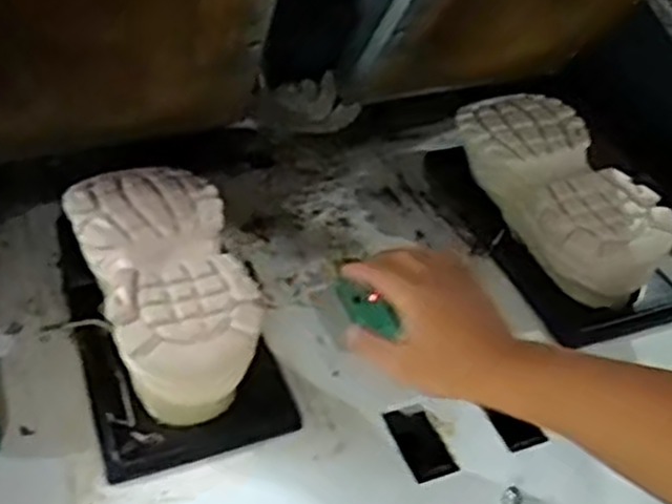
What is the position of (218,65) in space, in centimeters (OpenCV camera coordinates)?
(-10.4, -16.7, 78.2)

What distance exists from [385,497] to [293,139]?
0.53 metres

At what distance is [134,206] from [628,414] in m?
0.45

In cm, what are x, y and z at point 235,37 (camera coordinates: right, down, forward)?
(-8.3, -18.0, 72.9)

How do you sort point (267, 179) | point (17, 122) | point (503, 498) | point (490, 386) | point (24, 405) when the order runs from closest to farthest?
point (490, 386) → point (503, 498) → point (24, 405) → point (17, 122) → point (267, 179)

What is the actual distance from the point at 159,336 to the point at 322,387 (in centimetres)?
15.8

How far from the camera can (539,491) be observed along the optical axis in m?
0.60

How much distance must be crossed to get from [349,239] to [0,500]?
16.18 inches

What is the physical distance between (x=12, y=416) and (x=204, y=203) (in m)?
0.24

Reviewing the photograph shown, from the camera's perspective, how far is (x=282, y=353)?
72.5 cm

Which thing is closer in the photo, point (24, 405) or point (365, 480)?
point (365, 480)

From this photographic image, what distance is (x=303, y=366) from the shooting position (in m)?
0.71

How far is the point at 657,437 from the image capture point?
0.48 m

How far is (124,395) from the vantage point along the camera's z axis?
0.67 metres

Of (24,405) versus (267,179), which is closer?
(24,405)

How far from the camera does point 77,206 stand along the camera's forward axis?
740 mm

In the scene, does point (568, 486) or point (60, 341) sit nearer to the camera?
point (568, 486)

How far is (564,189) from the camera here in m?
0.76

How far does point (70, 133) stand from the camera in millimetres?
866

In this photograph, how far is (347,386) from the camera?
2.258ft

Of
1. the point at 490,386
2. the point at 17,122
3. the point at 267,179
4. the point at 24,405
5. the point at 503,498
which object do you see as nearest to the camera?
the point at 490,386

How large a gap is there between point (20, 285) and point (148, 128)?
0.692 feet

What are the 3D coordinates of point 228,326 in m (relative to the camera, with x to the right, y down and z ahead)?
(-0.078, 0.056, 0.611)
